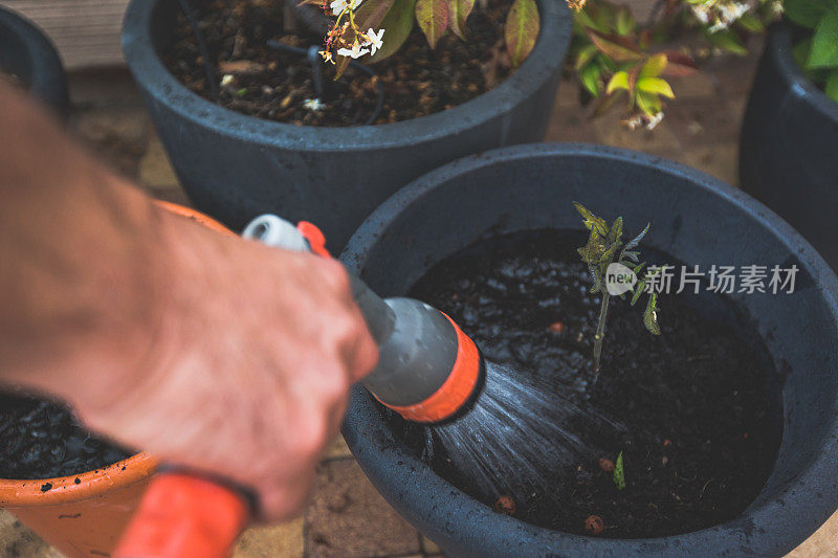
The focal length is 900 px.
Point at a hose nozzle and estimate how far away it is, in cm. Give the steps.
Position in the image: (401, 338)
Edges: (265, 215), (466, 403)
Size in the image = √((466 - 265)² + (403 - 215)²) = 275 px
Physical size ≈ 13.0 cm
Distance = focal length × physical size / size in the image = 900 × 13.0 / 275 = 42.5 cm
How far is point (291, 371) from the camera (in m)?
0.326
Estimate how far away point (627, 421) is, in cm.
55.8
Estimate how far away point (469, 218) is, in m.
0.587
